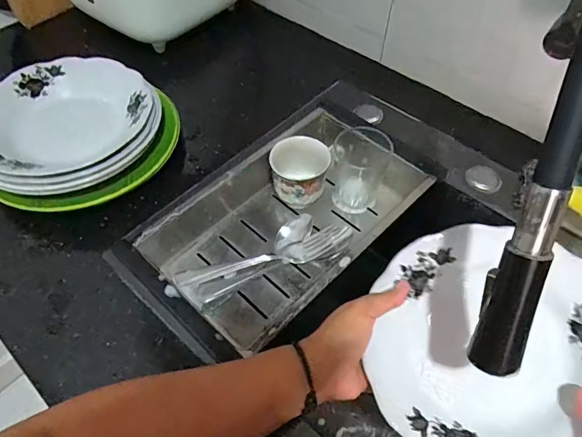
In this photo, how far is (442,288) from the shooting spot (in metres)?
0.420

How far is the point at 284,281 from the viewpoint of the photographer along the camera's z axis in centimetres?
52.6

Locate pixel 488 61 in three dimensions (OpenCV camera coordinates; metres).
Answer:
(0.267, -0.211, 0.606)

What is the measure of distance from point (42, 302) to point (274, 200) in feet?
0.963

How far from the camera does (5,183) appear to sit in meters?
0.481

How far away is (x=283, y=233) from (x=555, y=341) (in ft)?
0.991

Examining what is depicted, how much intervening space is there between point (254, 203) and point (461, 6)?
0.375m

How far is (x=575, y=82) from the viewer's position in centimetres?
24.5

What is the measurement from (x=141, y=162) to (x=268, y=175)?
0.531 ft

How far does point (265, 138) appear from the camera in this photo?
24.11 inches

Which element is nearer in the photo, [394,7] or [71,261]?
[71,261]

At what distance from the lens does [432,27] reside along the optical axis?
618 millimetres

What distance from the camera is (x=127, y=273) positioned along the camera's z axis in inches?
19.25

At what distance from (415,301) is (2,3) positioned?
788mm

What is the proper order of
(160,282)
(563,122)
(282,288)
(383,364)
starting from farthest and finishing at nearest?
(282,288) > (160,282) > (383,364) > (563,122)

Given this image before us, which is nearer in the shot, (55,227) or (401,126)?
(55,227)

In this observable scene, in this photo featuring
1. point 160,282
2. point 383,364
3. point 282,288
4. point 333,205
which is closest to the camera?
point 383,364

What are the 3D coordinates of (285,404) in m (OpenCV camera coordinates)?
(-0.004, 0.149, 0.356)

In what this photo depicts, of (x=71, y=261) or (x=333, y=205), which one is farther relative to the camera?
(x=333, y=205)

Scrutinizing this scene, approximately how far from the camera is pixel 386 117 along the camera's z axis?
0.630 meters

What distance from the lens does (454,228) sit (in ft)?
1.372

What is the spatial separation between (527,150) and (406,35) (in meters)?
0.232

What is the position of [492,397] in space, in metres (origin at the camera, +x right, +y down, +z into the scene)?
(0.175, 0.155, 0.385)
